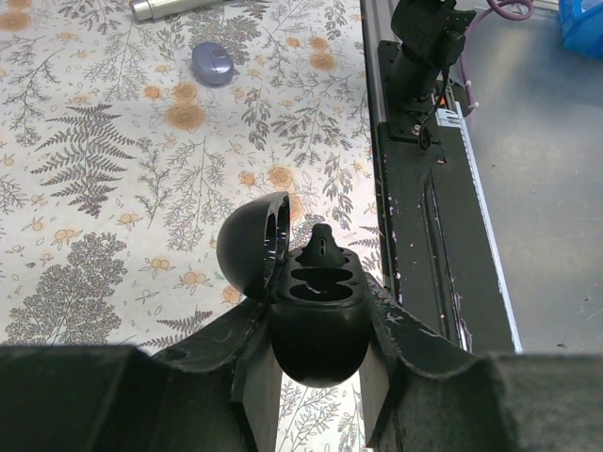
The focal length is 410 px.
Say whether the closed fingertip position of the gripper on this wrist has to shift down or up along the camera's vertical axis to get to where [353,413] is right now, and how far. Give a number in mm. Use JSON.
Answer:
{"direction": "down", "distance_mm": 148}

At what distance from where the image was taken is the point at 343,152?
0.510 metres

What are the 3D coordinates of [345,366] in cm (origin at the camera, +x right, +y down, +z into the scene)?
(1.0, 3.2, 9.0)

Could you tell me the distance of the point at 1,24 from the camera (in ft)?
1.766

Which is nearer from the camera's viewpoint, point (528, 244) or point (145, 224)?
point (145, 224)

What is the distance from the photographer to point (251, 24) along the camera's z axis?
61.2cm

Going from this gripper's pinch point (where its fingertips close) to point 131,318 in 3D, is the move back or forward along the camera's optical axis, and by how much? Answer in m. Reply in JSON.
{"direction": "forward", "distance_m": 0.227}

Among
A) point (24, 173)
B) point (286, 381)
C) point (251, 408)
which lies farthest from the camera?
point (24, 173)

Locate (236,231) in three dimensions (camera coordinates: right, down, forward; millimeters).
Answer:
(-15, 1, 97)

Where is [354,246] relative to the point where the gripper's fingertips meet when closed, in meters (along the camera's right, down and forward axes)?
(0.052, 0.002, 0.296)

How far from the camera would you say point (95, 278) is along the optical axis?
390 millimetres

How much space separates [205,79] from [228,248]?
488mm

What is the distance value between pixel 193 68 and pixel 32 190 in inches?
9.48

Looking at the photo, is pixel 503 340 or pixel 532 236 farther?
pixel 532 236

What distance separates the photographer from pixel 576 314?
435 mm

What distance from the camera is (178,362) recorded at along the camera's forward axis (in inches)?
2.74

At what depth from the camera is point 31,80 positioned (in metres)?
0.499

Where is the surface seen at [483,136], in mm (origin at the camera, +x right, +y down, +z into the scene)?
(259, -128, 558)

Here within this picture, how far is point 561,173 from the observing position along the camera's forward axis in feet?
1.783

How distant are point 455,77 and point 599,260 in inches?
13.15

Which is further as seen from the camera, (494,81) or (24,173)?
(494,81)

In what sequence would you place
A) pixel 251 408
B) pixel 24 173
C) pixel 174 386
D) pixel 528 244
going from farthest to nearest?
pixel 528 244
pixel 24 173
pixel 251 408
pixel 174 386

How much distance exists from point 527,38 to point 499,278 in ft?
1.672

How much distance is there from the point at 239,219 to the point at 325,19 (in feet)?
2.093

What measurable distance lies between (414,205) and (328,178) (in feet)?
0.355

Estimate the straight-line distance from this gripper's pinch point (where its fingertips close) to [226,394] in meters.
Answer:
0.089

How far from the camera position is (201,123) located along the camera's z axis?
0.501 metres
